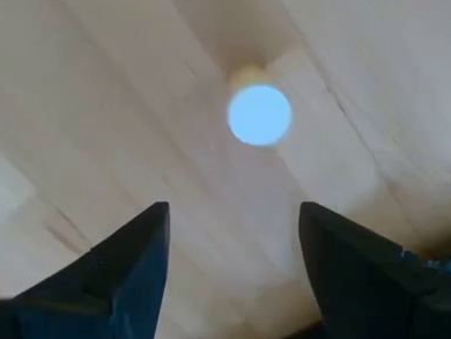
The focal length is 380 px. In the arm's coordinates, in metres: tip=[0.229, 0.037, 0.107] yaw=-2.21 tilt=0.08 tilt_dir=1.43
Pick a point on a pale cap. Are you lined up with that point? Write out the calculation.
Pale cap: pixel (259, 115)
Spot straight below the gripper: (238, 144)
Error right in the picture ≈ 0.008 m
Error up in the picture ≈ 0.013 m
Picture right, in the arm's axes = (cos(yaw), sin(yaw)) = (cos(-2.21), sin(-2.21)) = (-0.597, -0.803)
Picture up, in the arm's axes = (-sin(yaw), cos(yaw)) = (0.803, -0.597)
Move = error right · picture right + error up · picture up = 0.008 · (-0.597, -0.803) + 0.013 · (0.803, -0.597) = (0.006, -0.014) m
Target = tip + move = (0.229, 0.037) + (0.006, -0.014) = (0.235, 0.023) m
Length of the move = √(0.006² + (-0.014)²) = 0.015 m
Lined up (within 0.02 m)? 0.015 < 0.02, so yes
